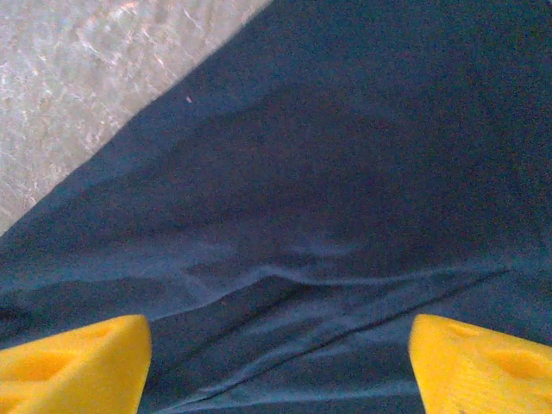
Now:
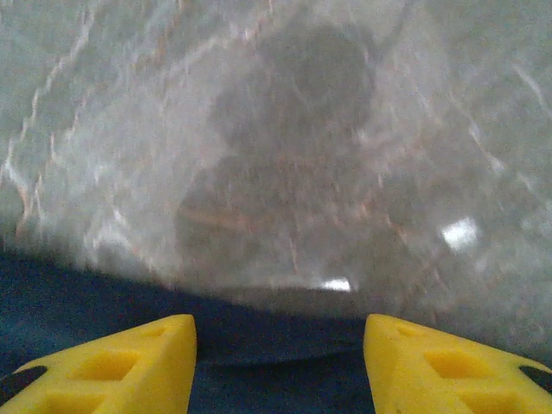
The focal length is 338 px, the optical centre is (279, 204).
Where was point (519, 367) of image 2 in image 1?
on the gripper
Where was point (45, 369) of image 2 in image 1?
on the gripper
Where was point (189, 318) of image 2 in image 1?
on the gripper
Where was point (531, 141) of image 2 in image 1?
out of view
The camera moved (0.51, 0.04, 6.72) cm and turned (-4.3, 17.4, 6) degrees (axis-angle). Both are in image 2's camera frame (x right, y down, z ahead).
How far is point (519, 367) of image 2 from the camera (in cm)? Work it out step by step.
In image 1: it moves with the camera, so can't triangulate
Depth ≈ 6.3 cm
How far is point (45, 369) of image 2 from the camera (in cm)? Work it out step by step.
In image 1: it moves with the camera, so can't triangulate
Depth ≈ 6.3 cm
